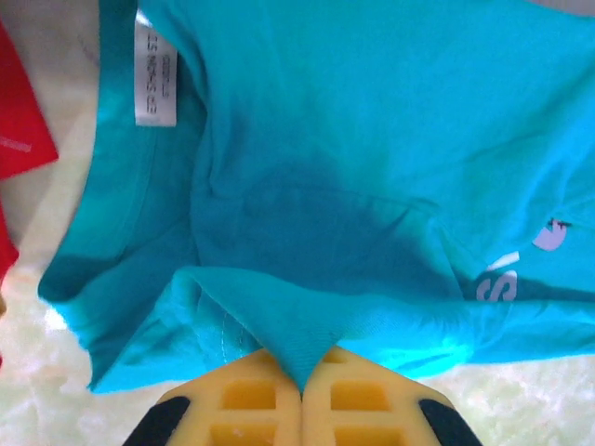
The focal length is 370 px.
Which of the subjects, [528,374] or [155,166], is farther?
[528,374]

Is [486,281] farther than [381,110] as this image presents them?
Yes

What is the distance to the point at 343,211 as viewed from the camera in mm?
189

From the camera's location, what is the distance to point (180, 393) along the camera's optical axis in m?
0.065

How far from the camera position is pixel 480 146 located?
19.1cm

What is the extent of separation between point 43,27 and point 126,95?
34 millimetres

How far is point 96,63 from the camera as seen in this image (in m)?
0.141

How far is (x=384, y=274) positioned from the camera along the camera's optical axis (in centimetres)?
20.1

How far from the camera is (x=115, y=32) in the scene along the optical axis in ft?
0.454

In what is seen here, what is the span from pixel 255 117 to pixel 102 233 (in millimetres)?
84

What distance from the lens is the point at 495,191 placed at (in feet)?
0.638

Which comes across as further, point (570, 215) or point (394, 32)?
point (570, 215)

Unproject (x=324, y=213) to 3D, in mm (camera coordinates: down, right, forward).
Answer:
(-5, 14, 187)

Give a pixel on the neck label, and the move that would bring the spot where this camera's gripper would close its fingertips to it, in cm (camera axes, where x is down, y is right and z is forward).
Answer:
[154,70], offset (-9.1, -5.8, 5.0)

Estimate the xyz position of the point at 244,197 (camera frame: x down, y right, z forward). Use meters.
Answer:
(-0.012, -0.025, 0.173)

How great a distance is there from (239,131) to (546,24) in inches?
6.13

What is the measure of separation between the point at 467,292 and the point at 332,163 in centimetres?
12.6

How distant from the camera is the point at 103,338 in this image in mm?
168
